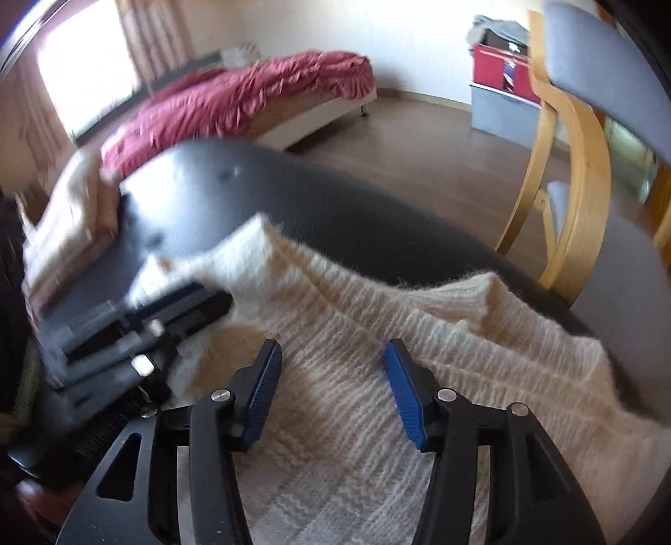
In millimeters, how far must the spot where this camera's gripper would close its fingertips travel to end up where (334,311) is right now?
20

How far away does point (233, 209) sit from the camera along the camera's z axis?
253 mm

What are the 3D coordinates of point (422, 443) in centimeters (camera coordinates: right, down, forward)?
(2.7, 4.8, 6.0)

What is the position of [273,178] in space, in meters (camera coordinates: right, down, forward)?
(-0.065, -0.113, 0.274)

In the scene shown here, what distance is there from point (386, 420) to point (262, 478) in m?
0.06

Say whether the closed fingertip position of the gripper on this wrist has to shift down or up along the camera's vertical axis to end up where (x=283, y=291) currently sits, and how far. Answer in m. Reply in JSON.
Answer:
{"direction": "up", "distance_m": 0.029}

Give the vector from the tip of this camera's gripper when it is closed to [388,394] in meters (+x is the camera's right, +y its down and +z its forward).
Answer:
(0.025, 0.015, -0.024)

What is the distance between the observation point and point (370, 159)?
4.082 ft

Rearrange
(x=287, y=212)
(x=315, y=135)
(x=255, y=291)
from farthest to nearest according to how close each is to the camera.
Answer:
(x=315, y=135) → (x=287, y=212) → (x=255, y=291)

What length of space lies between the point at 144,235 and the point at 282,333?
27.0cm

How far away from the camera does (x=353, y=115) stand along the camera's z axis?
1648 millimetres

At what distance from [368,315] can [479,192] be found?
1.18m

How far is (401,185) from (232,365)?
1.14m

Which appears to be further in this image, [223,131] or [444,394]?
[223,131]

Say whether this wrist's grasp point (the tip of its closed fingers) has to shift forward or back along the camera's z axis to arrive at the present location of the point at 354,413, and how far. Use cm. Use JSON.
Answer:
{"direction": "back", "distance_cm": 2.8}

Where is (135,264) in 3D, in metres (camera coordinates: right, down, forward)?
(-0.226, -0.016, 0.237)

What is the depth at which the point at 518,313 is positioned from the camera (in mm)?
129

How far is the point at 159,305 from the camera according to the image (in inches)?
4.59

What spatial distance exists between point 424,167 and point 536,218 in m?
0.61

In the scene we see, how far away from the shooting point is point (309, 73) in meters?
0.97

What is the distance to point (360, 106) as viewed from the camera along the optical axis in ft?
4.64

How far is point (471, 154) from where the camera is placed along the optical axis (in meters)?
1.19

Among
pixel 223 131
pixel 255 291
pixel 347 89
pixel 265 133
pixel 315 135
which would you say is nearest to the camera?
pixel 255 291

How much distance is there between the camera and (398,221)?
20.1 centimetres

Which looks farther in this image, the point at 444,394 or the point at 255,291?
the point at 255,291

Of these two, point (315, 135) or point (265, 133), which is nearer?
point (265, 133)

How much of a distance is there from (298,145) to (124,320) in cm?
155.1
